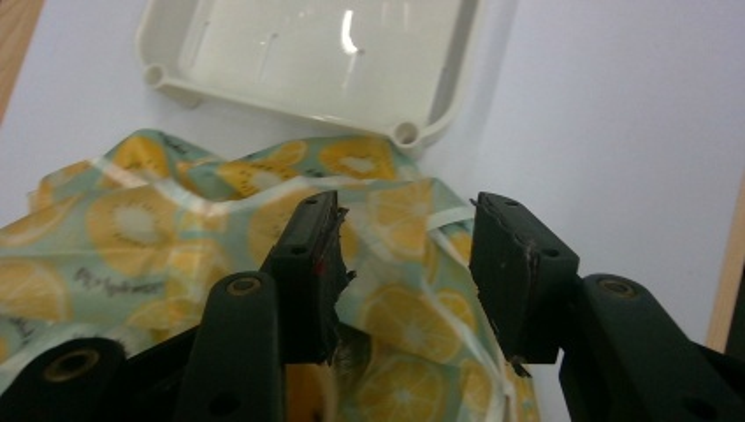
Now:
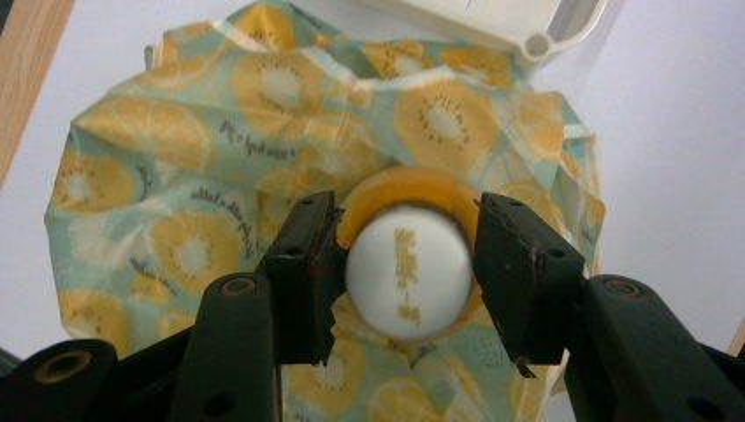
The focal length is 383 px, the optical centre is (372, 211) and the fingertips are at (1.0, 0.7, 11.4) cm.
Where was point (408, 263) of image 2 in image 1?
out of view
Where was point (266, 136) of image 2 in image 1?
[128, 274]
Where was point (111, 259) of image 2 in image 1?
out of view
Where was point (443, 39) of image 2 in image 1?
[329, 133]
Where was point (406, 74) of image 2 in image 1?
[265, 189]
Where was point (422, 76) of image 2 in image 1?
[277, 190]
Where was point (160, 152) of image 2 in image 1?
[10, 311]
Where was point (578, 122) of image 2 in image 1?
[461, 204]
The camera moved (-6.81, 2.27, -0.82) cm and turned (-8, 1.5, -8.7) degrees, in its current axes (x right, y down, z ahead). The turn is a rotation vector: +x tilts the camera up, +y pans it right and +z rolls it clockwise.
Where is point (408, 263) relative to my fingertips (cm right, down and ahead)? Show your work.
In image 1: out of view, so can't triangulate
Estimated depth ~ 10.0 cm
Right of the camera = (x - centre x) * depth / focal length = (408 - 372) * 10.0 / 383 = 0.9 cm
Down from the camera = (y - centre y) * depth / focal length = (263 - 211) * 10.0 / 383 = 1.4 cm
From the fingertips = (right, down, depth) - fingertips = (0.9, 1.4, 10.0) - (1.0, 0.7, 11.4) = (-0.1, 0.7, -1.4) cm
Between the fingers? yes
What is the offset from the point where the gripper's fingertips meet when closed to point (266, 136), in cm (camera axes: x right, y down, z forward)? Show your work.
In image 1: (128, 274)
Lens distortion: small
With the camera's turn undone = (128, 274) rotated by (8, -1.5, 8.7) degrees = (113, 182)
Parallax in x = 113 - 266 = -153 px
Pixels from centre = 113 - 372 = -259 px
Depth = (focal length * move right - pixels from centre * move ahead) / parallax = (383 * (-6.81) - (-259) * (-0.82)) / (-153) = (-2608.23 - 212.38) / (-153) = -2820.61 / (-153) = 18.4 cm
Right of the camera = (x - centre x) * depth / focal length = (266 - 372) * 18.4 / 383 = -5.1 cm
Down from the camera = (y - centre y) * depth / focal length = (136 - 211) * 18.4 / 383 = -3.6 cm
From the fingertips = (right, down, depth) - fingertips = (-5.1, -3.6, 18.4) - (1.0, 0.7, 11.4) = (-6.1, -4.3, 7.0) cm
Between the fingers? no
